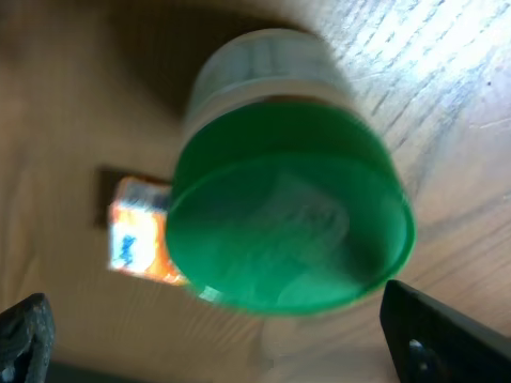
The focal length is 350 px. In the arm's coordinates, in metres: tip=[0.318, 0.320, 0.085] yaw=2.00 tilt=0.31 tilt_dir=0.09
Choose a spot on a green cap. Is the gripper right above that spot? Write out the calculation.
Green cap: pixel (290, 226)
Going straight down, the gripper lands at: (214, 273)
Gap right in the image ≈ 0.019 m
Gap up in the image ≈ 0.022 m
Image right, in the arm's axes = (cos(yaw), sin(yaw)) = (cos(2.00), sin(2.00)) = (-0.416, 0.909)
Image up, in the arm's axes = (-sin(yaw), cos(yaw)) = (-0.909, -0.416)
Move = gap right × image right + gap up × image up = 0.019 × (-0.416, 0.909) + 0.022 × (-0.909, -0.416) = (-0.028, 0.008) m
New position = tip + move = (0.318, 0.320) + (-0.028, 0.008) = (0.290, 0.328) m
Distance to move = √((-0.028)² + 0.008²) = 0.029 m
Lined up (within 0.02 m)? 0.029 ≥ 0.02, so no
